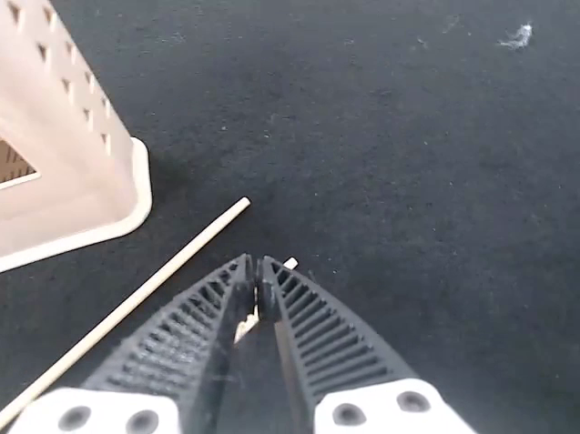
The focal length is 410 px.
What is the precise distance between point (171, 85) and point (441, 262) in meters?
0.205

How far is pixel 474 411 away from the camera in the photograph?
0.506 feet

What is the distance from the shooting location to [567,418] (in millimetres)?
148

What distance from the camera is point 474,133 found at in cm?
21.8

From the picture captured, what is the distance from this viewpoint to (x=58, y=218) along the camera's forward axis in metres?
0.201

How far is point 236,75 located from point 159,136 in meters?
0.066

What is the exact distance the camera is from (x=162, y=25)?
317 millimetres

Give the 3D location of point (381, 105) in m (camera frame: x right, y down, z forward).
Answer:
(0.052, -0.064, 0.238)

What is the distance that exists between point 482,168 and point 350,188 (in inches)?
2.56

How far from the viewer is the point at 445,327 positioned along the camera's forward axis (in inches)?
6.72

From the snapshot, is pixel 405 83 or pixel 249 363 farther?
pixel 405 83

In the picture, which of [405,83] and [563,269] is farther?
[405,83]

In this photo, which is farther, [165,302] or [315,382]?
[165,302]

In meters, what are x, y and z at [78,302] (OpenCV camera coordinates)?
(-0.104, 0.042, 0.203)

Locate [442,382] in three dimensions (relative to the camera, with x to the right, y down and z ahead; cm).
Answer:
(5.8, 6.3, 16.0)

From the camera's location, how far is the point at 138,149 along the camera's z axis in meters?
0.242

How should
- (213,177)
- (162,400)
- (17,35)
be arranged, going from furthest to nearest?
(213,177) > (17,35) > (162,400)

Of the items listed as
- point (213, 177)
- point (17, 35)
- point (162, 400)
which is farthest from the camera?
point (213, 177)

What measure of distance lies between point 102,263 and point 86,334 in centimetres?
3.6

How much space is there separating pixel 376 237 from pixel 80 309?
0.147 m

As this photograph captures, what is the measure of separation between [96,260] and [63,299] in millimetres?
24

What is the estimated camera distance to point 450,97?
233 millimetres

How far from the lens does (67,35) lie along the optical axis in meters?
0.185
